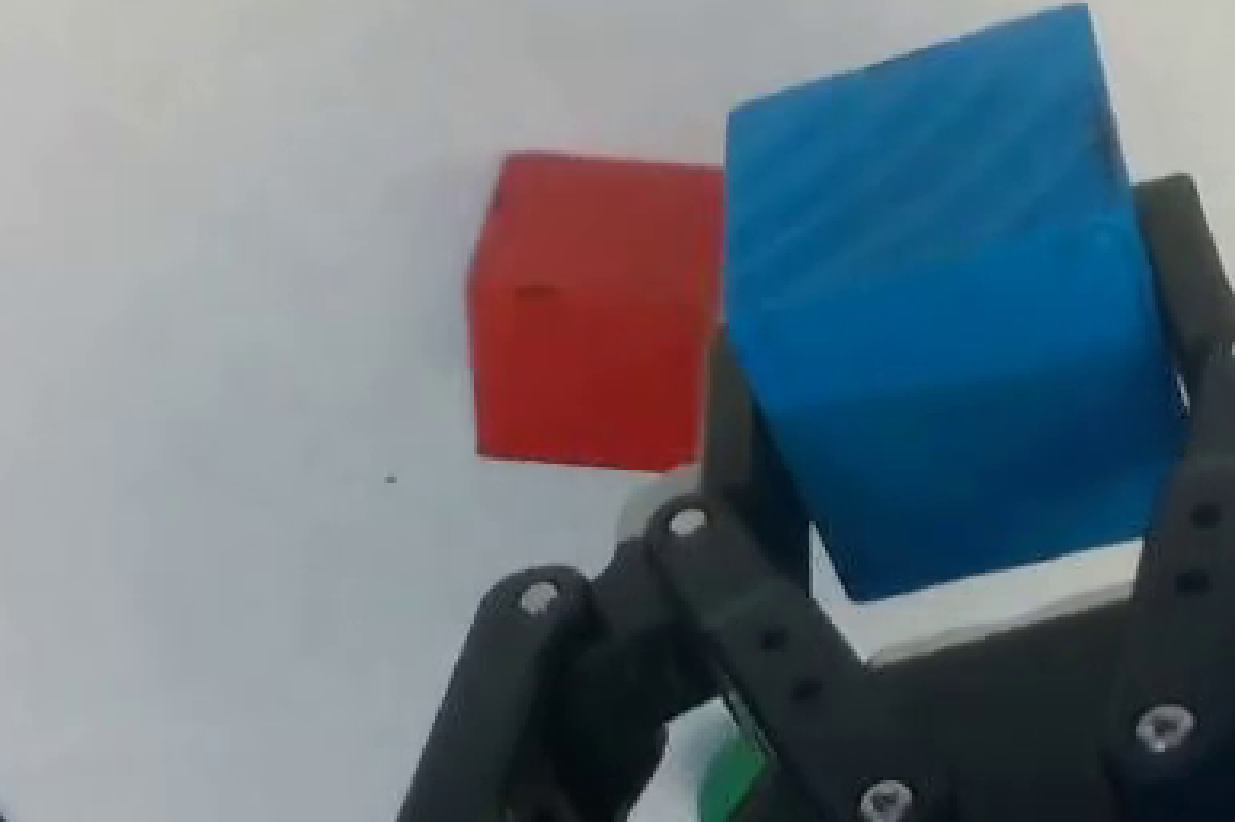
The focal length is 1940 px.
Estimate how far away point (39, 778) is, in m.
0.605
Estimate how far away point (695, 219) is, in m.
0.414
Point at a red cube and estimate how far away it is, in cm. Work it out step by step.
Pixel: (593, 311)
Edge pixels: (580, 464), (603, 158)
Apparent span = sqrt((603 - 580)**2 + (464 - 158)**2) = 307 px
Physical span ~ 6.7 cm
Distance = focal length * physical span / apparent span = 1940 * 6.7 / 307 = 42.3 cm
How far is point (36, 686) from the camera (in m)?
0.574
